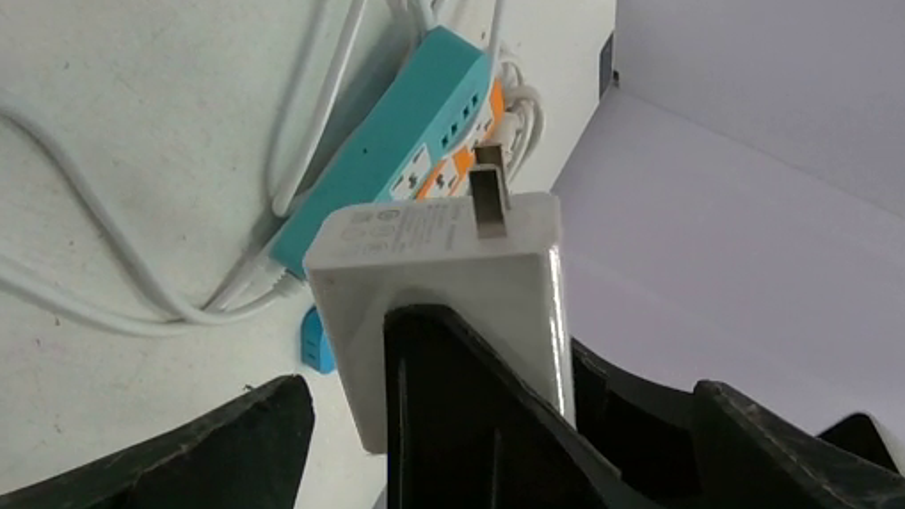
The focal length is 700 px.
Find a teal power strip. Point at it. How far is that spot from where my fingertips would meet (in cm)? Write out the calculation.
Where the fingertips would meet: pixel (498, 395), depth ≈ 14.9 cm
Teal power strip: pixel (427, 105), depth ≈ 37.1 cm
Forward = object depth − fingertip depth = 37.1 − 14.9 = 22.2 cm
Right of the fingertips ≈ -4.6 cm
Down from the fingertips ≈ -12.8 cm
Total distance = √(forward² + right² + down²) = √(22.2² + (-4.6)² + (-12.8)²) = 26.0 cm
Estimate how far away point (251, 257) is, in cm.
37.0
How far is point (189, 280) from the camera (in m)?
0.332
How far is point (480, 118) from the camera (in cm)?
47.6
